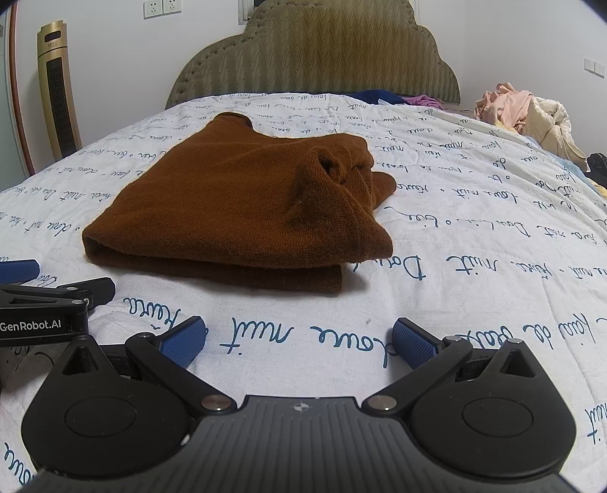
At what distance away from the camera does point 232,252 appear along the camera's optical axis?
0.15 metres

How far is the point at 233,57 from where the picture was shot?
3.373 feet

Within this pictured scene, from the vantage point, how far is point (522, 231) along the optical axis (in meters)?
0.21

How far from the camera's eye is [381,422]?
5.0 cm

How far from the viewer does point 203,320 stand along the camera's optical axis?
5.70 inches

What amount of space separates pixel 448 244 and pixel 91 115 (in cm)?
138.0

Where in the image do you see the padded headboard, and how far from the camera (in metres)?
(315, 52), 1.171 metres

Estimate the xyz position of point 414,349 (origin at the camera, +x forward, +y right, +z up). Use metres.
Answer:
(0.105, 0.047, -0.040)

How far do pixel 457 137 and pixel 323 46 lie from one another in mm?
1124

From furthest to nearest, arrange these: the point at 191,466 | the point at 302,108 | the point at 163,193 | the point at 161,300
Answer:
the point at 302,108, the point at 163,193, the point at 161,300, the point at 191,466

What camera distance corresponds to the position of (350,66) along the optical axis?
1.29 metres

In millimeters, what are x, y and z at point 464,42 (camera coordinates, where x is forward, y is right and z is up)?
(1506, 1340, 1714)

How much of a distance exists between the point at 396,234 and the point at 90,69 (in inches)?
53.48

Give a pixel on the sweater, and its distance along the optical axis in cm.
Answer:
(243, 212), 16.8 cm

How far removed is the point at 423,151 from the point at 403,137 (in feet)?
0.26

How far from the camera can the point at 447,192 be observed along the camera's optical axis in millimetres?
270

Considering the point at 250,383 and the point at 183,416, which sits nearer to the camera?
the point at 183,416

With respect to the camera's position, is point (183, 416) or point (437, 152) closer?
point (183, 416)

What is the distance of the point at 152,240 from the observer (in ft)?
0.50
